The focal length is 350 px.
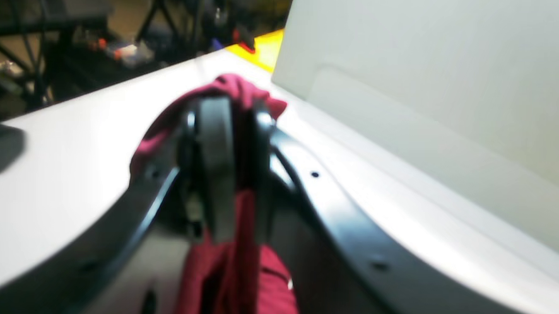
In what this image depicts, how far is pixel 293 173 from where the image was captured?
3.36 inches

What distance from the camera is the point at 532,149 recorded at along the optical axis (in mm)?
555

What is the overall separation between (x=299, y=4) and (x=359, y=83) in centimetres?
19.0

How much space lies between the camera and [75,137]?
0.496m

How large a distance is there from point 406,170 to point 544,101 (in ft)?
0.714

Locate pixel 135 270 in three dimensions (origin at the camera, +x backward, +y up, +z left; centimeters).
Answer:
(-6.2, -2.1, 2.7)

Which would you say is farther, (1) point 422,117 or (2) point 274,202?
(1) point 422,117

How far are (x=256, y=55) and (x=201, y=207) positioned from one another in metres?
0.794

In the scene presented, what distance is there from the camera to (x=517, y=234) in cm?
60.7

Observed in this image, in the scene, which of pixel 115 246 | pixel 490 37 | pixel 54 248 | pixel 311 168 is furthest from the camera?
pixel 490 37

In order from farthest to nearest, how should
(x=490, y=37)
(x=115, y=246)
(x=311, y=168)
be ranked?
1. (x=490, y=37)
2. (x=311, y=168)
3. (x=115, y=246)

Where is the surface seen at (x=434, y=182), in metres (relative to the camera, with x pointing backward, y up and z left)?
(-0.652, -0.044, -0.270)

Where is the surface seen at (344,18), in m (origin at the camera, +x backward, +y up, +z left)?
(-0.624, 0.246, -0.113)

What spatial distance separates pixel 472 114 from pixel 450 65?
8.5cm

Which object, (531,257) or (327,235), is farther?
(531,257)

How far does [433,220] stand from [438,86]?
21.4cm

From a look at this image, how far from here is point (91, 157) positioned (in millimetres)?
477

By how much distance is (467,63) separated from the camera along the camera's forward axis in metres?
0.553

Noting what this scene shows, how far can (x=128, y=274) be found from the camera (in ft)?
0.193

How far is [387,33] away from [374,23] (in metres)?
0.028

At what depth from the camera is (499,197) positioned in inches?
24.08

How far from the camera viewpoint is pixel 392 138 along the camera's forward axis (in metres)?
0.671

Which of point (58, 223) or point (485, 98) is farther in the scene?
point (485, 98)
